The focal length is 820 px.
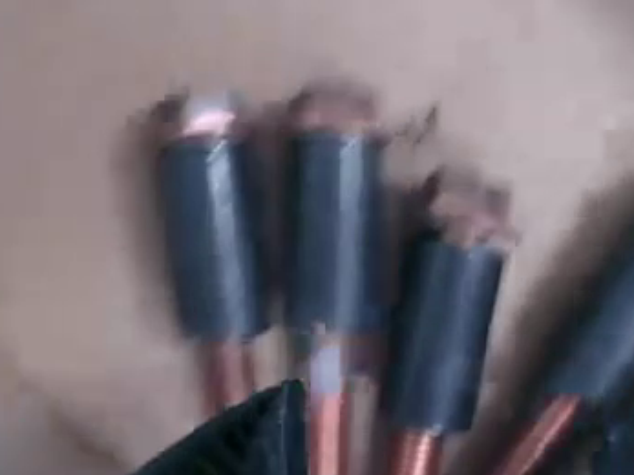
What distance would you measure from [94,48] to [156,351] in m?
0.060

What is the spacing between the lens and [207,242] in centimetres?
14.6

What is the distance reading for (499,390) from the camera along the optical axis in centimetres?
16.2

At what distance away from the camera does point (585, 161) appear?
6.31 inches

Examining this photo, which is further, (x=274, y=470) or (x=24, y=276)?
(x=24, y=276)

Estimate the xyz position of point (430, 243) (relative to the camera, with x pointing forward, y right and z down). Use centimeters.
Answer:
(14.7, 2.0, 0.1)

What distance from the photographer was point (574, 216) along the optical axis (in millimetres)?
161

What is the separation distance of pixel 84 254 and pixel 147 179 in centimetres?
1.9

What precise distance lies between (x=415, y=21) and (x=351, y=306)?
0.058 m

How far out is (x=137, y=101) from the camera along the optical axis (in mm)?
163

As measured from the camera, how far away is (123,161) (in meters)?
0.163

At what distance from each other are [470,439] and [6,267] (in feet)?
0.320

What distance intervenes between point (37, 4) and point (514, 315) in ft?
0.360

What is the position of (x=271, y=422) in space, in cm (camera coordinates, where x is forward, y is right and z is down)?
(11.6, -0.7, 2.6)

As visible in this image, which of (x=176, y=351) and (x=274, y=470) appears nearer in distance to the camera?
(x=274, y=470)

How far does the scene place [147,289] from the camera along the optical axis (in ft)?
0.537

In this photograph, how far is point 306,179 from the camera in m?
0.147

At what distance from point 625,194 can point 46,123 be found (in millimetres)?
113

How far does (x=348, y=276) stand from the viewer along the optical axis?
5.72 inches

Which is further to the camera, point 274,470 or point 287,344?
point 287,344

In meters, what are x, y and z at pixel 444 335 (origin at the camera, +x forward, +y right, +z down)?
(0.143, 0.022, 0.017)
